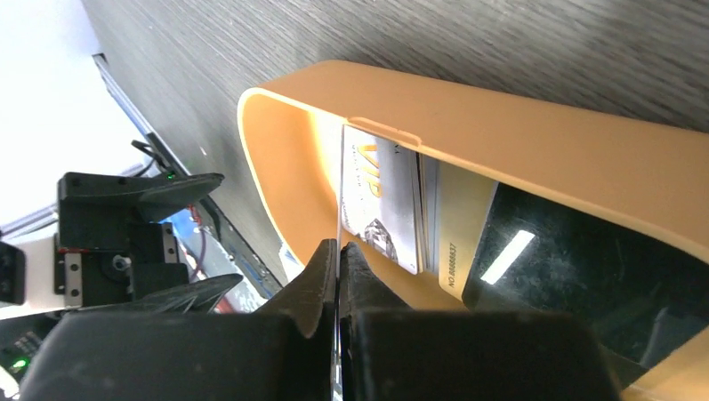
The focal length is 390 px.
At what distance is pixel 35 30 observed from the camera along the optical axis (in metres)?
0.56

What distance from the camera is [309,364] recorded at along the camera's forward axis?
0.158 feet

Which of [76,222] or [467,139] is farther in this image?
[76,222]

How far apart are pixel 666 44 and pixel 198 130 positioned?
37.8 centimetres

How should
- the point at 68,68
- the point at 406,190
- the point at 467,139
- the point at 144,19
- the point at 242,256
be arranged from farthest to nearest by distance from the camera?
the point at 68,68
the point at 242,256
the point at 144,19
the point at 406,190
the point at 467,139

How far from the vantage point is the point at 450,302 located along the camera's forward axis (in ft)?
0.54

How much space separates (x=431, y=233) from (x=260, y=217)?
9.77 inches

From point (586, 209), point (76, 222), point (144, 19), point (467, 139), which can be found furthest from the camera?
point (144, 19)

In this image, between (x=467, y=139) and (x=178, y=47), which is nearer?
(x=467, y=139)

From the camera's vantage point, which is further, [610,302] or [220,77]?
[220,77]

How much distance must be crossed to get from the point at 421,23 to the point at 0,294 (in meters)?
0.31

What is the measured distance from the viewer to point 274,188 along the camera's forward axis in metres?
0.19

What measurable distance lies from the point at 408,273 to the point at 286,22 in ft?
0.43

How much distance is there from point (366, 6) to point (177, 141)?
16.46 inches

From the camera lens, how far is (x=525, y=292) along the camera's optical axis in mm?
125

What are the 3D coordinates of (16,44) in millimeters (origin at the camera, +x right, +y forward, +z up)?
(-507, 560, 235)

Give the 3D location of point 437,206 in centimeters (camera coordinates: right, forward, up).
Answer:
(3.1, 14.6, -0.2)

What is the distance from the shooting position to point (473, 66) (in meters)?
0.12

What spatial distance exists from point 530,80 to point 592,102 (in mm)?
17

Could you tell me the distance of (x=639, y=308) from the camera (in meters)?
0.10

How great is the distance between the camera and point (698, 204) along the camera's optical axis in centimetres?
6.5

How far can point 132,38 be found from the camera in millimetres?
406

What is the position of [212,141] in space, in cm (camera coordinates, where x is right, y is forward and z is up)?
(-13.8, 36.9, 5.7)
